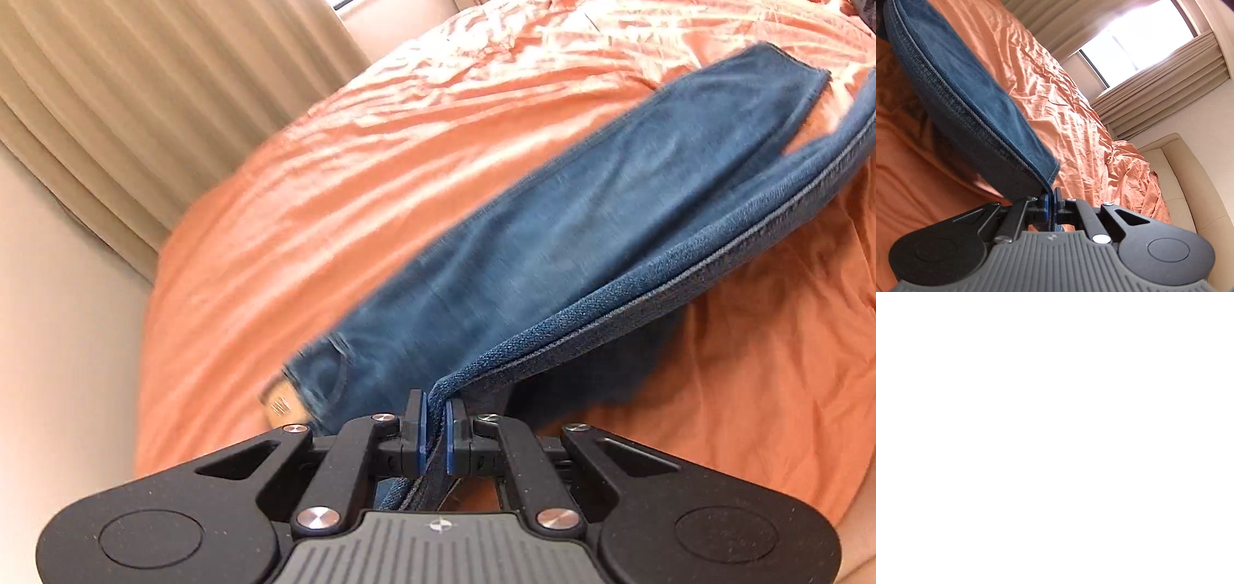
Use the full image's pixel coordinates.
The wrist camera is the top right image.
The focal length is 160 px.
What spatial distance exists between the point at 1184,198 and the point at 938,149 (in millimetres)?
1296

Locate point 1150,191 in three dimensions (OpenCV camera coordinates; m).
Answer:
(0.498, 0.209, 0.727)

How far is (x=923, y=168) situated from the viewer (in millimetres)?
195

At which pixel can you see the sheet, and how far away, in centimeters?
(1068, 108), 80.4 centimeters

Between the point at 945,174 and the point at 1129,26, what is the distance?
215.6 centimetres

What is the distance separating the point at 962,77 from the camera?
1.165 feet

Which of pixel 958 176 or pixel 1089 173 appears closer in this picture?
pixel 958 176

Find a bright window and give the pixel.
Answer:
(1133,40)

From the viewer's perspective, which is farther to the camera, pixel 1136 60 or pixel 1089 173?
pixel 1136 60

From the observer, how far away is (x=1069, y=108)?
83.6cm

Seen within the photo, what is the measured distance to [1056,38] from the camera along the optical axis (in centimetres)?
150.3

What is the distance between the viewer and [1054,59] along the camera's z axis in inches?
43.36

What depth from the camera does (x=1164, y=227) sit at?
0.055 metres

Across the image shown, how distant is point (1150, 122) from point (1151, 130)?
105 mm

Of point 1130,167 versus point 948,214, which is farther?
point 1130,167

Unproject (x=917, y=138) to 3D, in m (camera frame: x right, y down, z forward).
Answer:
(-0.214, -0.018, 0.202)

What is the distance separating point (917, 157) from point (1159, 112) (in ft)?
7.191

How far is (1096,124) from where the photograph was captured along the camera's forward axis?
1098mm

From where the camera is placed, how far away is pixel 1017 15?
140.3 centimetres
